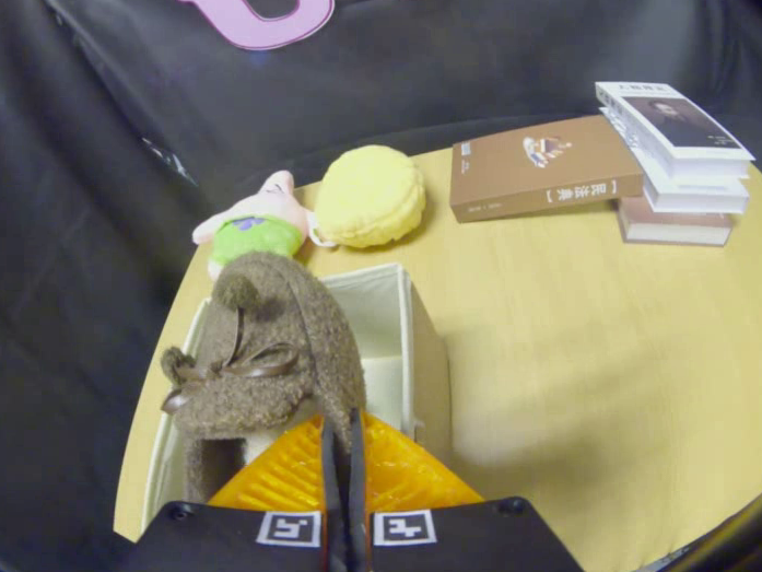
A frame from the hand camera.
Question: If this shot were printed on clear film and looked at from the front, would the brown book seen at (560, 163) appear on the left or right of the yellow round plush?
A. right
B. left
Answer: A.

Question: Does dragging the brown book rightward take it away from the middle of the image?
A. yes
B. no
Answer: A.

